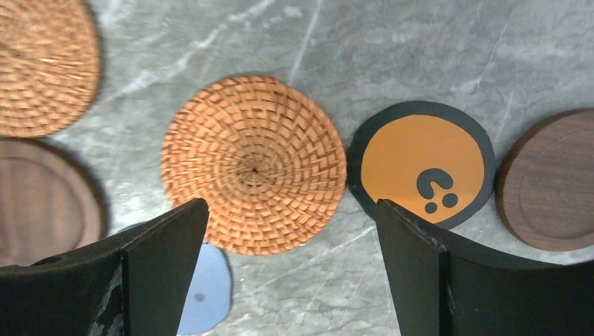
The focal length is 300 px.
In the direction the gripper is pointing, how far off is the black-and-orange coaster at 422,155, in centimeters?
3.8 centimeters
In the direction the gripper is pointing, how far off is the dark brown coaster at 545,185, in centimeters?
2.5 centimeters
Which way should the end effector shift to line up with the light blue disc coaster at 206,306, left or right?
left
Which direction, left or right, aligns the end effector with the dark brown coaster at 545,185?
right
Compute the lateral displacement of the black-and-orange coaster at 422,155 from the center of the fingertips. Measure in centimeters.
7.6 centimeters right
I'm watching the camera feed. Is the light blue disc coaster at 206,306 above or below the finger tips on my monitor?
below
